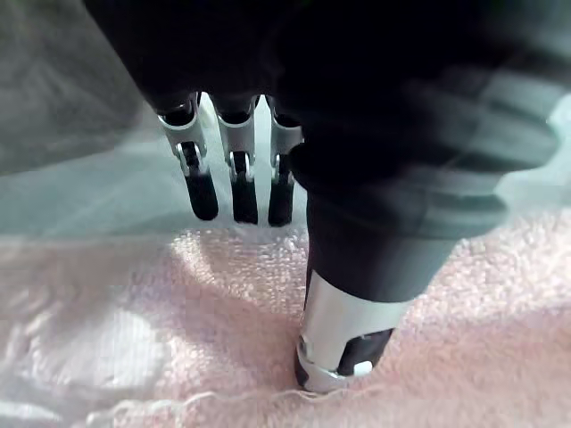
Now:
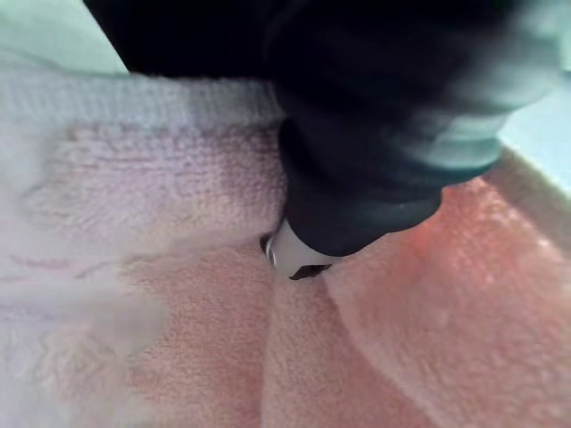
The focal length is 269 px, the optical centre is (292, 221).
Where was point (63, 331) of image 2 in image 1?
out of view
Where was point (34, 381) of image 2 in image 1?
out of view
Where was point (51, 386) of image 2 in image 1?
out of view
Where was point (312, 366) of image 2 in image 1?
out of view
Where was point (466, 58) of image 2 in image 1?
on the gripper
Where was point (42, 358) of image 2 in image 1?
out of view
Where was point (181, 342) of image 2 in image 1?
out of view
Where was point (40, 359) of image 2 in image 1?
out of view
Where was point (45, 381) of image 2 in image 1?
out of view
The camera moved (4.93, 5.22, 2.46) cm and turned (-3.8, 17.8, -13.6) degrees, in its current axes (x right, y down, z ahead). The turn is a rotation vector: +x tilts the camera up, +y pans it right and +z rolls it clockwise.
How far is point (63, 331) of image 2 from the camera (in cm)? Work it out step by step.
Same point in image 1: out of view, so can't triangulate
Depth by eye ≈ 13.0 cm
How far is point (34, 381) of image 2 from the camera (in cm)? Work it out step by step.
Same point in image 1: out of view, so can't triangulate
Depth by eye ≈ 12.1 cm
